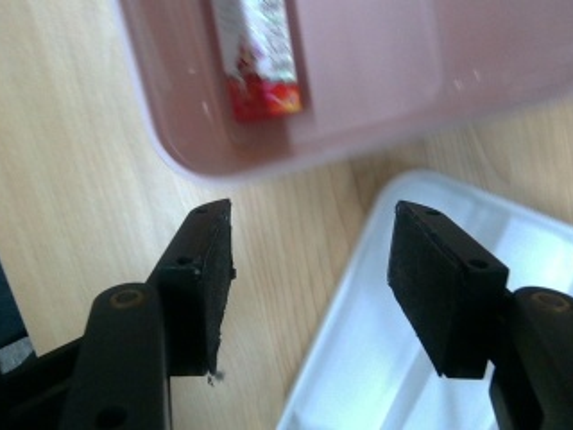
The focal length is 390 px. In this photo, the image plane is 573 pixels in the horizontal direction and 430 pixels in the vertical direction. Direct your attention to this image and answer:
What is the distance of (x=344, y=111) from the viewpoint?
0.825ft

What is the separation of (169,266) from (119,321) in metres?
0.014

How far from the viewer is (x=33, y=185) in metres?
0.256

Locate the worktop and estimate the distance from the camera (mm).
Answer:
[38,151], 252 mm

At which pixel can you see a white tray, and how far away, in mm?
[523,242], 269 mm

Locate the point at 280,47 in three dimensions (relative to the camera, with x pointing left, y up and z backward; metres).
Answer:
(0.004, 0.094, -0.217)

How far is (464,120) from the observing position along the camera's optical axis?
0.254 metres

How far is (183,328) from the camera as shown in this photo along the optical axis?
7.5 cm

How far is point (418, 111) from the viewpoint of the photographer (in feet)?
0.828

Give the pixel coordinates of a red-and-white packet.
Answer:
[260, 60]

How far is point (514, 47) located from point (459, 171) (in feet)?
0.269

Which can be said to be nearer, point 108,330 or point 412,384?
point 108,330

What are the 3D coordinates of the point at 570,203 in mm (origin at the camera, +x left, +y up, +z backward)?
(-190, 8, -265)

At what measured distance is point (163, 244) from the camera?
0.265 m

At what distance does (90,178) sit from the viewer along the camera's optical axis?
0.256m

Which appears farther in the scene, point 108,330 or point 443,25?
point 443,25

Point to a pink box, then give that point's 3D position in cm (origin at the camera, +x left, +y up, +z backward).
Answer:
(396,99), at (-7.0, 7.4, -25.1)

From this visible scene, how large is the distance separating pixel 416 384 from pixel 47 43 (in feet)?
1.127

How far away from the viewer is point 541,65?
0.248 m

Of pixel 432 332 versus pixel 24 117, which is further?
pixel 24 117

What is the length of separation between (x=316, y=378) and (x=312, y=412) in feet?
0.093
